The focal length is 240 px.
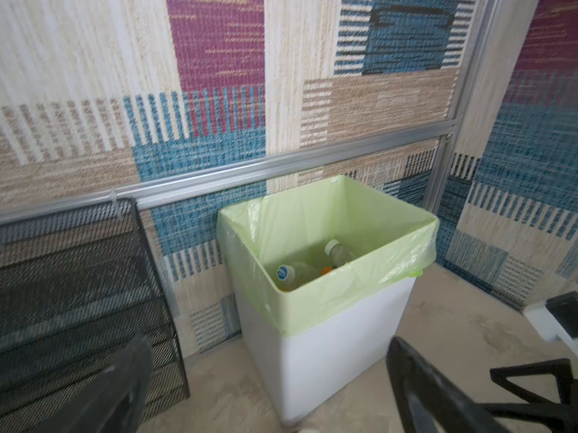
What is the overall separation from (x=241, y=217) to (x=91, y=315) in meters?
0.298

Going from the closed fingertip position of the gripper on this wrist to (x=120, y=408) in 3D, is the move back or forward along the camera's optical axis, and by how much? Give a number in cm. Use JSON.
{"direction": "back", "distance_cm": 2.0}

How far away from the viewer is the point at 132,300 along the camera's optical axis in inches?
16.11

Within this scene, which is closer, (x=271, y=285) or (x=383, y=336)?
(x=271, y=285)

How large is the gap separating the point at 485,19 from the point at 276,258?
0.689 metres

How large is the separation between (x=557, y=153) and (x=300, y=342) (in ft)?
2.174

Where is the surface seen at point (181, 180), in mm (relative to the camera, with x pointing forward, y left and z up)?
(343, 158, 49)

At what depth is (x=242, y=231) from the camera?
1.384ft

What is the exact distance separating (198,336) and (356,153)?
508 mm

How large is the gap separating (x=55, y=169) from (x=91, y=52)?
0.469ft

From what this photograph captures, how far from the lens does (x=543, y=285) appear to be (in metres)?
0.649

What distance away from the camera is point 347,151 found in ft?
1.649

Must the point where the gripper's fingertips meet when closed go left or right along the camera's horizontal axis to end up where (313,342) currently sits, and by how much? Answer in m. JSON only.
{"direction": "right", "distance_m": 0.041}

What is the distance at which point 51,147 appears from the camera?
0.272 m

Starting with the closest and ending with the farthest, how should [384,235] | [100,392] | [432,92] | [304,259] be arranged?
1. [100,392]
2. [384,235]
3. [304,259]
4. [432,92]

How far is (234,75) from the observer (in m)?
0.351

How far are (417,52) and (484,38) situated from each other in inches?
7.72

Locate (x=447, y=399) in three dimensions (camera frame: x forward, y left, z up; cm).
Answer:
(7.0, -4.2, -4.6)

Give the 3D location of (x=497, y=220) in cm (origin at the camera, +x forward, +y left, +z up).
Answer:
(68.7, -54.3, -0.9)

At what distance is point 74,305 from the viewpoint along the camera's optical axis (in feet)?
1.209

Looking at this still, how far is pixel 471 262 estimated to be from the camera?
2.534ft

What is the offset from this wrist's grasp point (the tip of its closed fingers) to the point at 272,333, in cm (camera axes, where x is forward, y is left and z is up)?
(23.5, 1.5, -10.0)

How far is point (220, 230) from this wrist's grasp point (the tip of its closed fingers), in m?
0.305

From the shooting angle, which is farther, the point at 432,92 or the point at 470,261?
the point at 470,261

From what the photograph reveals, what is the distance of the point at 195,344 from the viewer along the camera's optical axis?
536 millimetres

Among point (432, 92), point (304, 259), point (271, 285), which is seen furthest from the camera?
point (432, 92)

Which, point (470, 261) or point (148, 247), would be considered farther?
point (470, 261)
